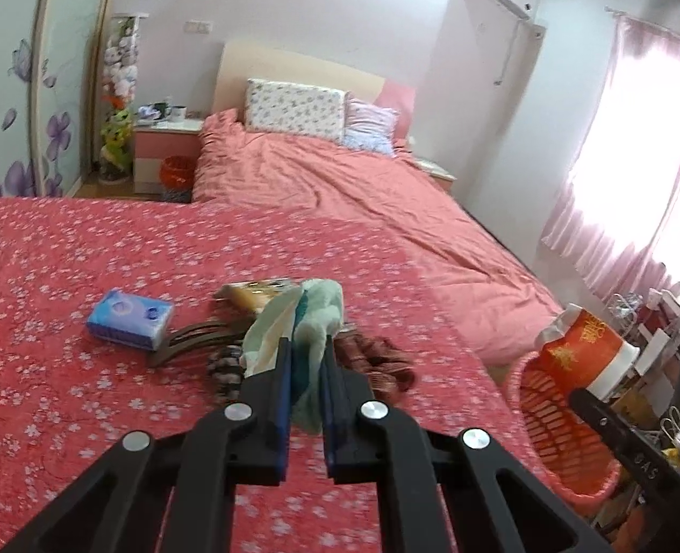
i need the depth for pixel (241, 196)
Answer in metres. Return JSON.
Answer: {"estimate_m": 1.066}
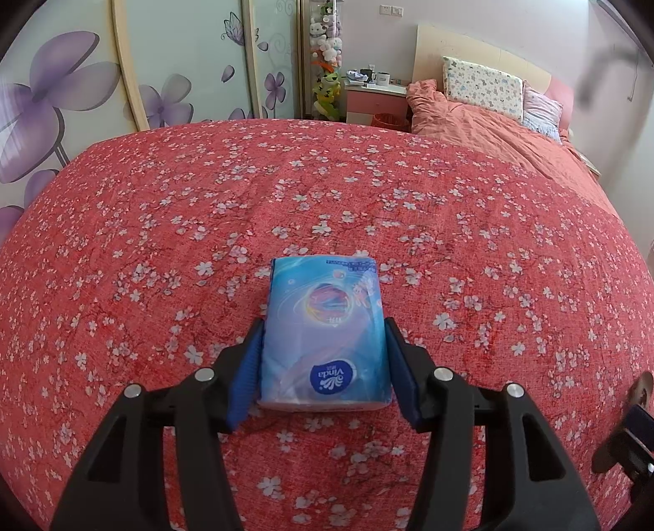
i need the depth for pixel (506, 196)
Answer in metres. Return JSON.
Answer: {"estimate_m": 0.206}
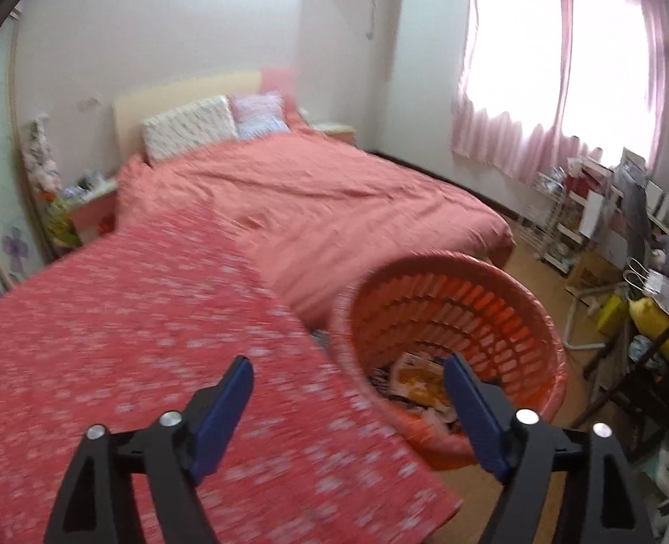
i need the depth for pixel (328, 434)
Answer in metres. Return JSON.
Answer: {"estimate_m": 0.178}
